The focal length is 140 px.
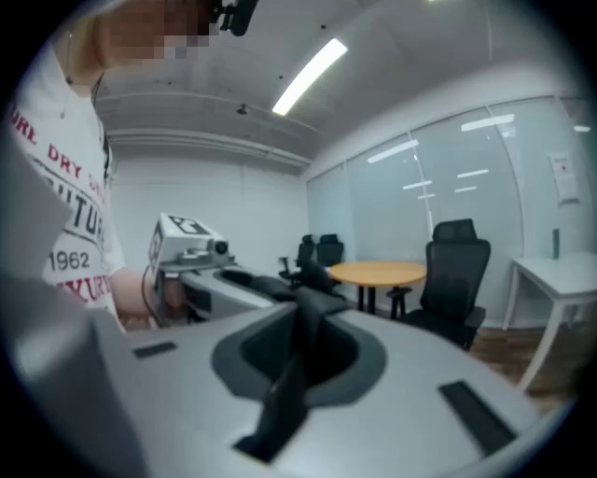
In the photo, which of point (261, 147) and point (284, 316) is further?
point (261, 147)

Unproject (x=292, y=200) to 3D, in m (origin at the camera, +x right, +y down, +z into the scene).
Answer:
(-0.189, -0.781, 3.018)

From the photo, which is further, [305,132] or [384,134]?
[305,132]

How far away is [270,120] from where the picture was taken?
7.762ft

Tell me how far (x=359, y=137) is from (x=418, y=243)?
180.8cm

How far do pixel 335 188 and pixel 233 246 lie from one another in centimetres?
210.1

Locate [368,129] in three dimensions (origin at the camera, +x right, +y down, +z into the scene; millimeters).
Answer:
(1054, -1658, 1756)

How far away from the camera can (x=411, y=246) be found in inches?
56.73

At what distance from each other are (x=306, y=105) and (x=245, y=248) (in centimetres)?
297.5

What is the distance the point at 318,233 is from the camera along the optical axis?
2794 mm

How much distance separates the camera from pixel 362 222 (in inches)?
78.78

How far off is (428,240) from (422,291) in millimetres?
642

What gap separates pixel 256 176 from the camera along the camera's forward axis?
2.643m

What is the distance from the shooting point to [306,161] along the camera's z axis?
2790 millimetres

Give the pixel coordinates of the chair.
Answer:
[457, 281]

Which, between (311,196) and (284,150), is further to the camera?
(311,196)

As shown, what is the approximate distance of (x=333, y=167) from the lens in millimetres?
2403

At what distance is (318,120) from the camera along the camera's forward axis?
8.288 feet
